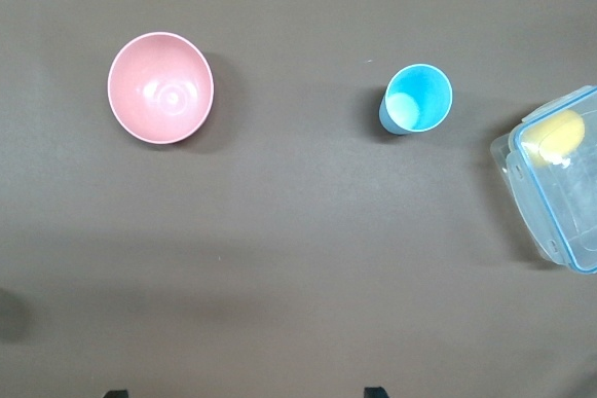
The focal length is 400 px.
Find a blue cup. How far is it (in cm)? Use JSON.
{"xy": [417, 102], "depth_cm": 52.1}
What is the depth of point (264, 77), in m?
0.536
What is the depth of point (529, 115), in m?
0.480
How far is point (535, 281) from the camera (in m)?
0.554
